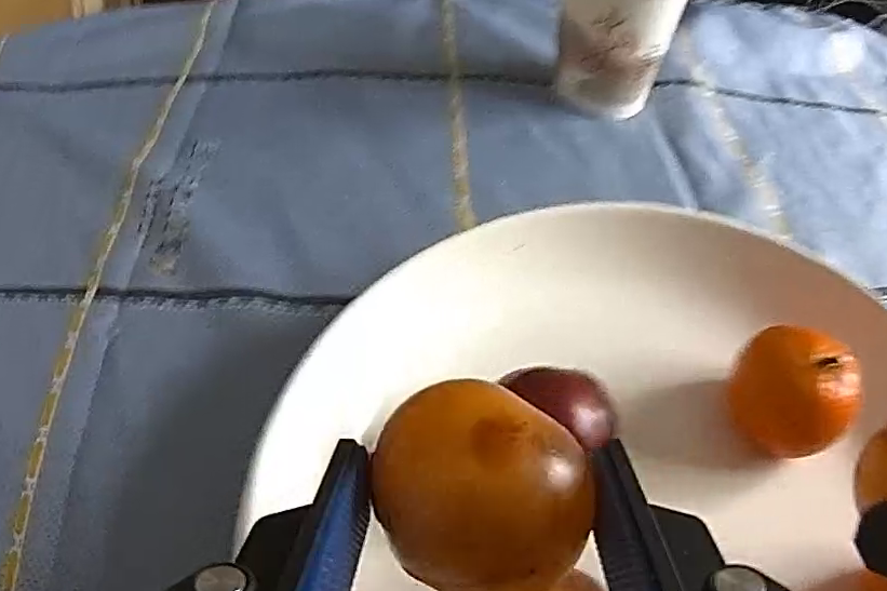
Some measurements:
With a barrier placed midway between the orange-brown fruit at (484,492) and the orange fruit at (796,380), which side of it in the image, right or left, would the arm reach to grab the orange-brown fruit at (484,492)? left
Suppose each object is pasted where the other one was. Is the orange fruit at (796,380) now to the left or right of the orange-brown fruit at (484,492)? left
